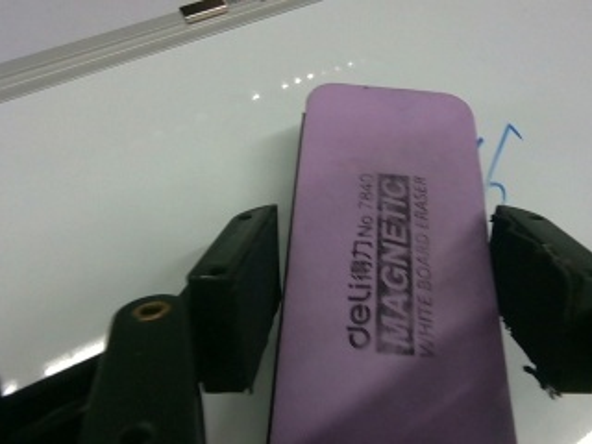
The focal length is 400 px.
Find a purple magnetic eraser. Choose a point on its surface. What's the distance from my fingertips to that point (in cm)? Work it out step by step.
Where the fingertips would meet: at (384, 245), depth: about 11.2 cm
Purple magnetic eraser: at (389, 378), depth: about 7.5 cm
Forward = object depth - fingertip depth = 7.5 - 11.2 = -3.7 cm
Right of the fingertips: about -0.3 cm
Down from the fingertips: about 2.3 cm
Distance = sqrt(forward^2 + right^2 + down^2) = sqrt((-3.7)^2 + (-0.3)^2 + 2.3^2) = 4.4 cm
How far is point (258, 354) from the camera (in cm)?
7.7
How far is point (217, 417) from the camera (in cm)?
10.1
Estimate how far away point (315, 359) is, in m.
0.076
